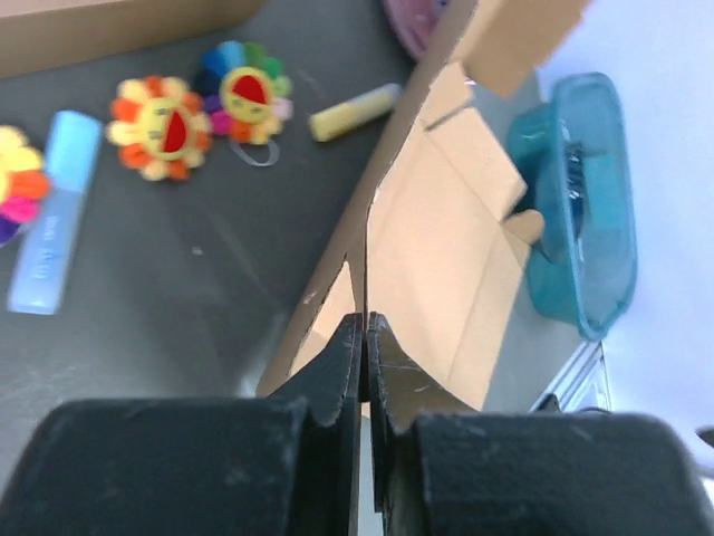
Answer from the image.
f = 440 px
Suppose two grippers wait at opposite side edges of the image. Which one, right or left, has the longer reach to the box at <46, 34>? Right
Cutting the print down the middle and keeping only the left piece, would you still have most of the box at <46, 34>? Yes
